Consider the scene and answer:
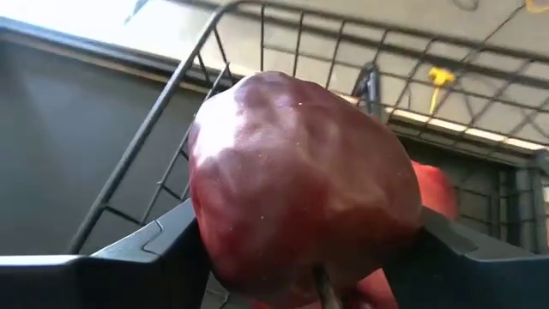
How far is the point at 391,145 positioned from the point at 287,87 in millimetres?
32

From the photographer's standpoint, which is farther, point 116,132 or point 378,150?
point 116,132

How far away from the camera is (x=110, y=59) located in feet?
1.10

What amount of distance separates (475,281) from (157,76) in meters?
0.34

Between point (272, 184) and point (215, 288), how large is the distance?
7.95 inches

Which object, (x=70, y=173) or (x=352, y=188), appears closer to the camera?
(x=352, y=188)

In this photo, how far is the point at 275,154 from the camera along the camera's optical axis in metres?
0.06

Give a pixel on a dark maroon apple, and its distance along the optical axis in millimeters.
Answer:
(299,189), 60 millimeters

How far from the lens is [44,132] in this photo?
300mm

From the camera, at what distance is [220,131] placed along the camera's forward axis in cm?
7.1

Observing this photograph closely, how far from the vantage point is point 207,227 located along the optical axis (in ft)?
0.22

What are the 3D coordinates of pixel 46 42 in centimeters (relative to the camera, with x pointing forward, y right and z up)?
(35.0, -28.7, 13.9)

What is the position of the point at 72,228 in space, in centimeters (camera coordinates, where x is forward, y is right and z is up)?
(25.2, -18.3, -7.0)

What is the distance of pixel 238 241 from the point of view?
0.209 feet

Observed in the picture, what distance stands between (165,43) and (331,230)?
0.36 metres

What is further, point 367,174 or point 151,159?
point 151,159

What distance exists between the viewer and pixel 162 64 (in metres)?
0.32

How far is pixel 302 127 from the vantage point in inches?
2.57
